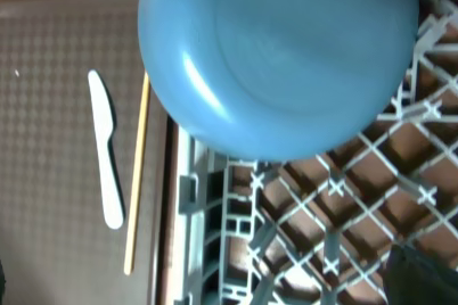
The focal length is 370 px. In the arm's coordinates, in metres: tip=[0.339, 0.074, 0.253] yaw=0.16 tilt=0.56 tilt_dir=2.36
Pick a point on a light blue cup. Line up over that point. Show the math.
Light blue cup: pixel (280, 18)
Going straight down, the gripper lands at: (296, 185)
Offset right in the image ~ 0.003 m
Offset up in the image ~ 0.112 m
Image right, in the arm's axes = (cos(yaw), sin(yaw)) = (cos(0.16), sin(0.16)) = (0.987, 0.159)
Image up, in the arm's axes = (-sin(yaw), cos(yaw)) = (-0.159, 0.987)
Move = offset right * image right + offset up * image up = 0.003 * (0.987, 0.159) + 0.112 * (-0.159, 0.987) = (-0.015, 0.111) m
Target = tip + move = (0.339, 0.074) + (-0.015, 0.111) = (0.324, 0.185) m
Length of the move = sqrt((-0.015)**2 + 0.111**2) = 0.112 m
Already lined up (within 0.02 m)? 0.112 >= 0.02, so no
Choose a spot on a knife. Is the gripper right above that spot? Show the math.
Knife: pixel (113, 208)
Going straight down, the gripper lands at: (296, 185)
Offset right in the image ~ -0.193 m
Offset up in the image ~ -0.033 m
Image right, in the arm's axes = (cos(yaw), sin(yaw)) = (cos(0.16), sin(0.16)) = (0.987, 0.159)
Image up, in the arm's axes = (-sin(yaw), cos(yaw)) = (-0.159, 0.987)
Move = offset right * image right + offset up * image up = -0.193 * (0.987, 0.159) + (-0.033) * (-0.159, 0.987) = (-0.185, -0.063) m
Target = tip + move = (0.339, 0.074) + (-0.185, -0.063) = (0.154, 0.011) m
Length of the move = sqrt((-0.185)**2 + (-0.063)**2) = 0.195 m
Lined up (within 0.02 m)? 0.195 >= 0.02, so no
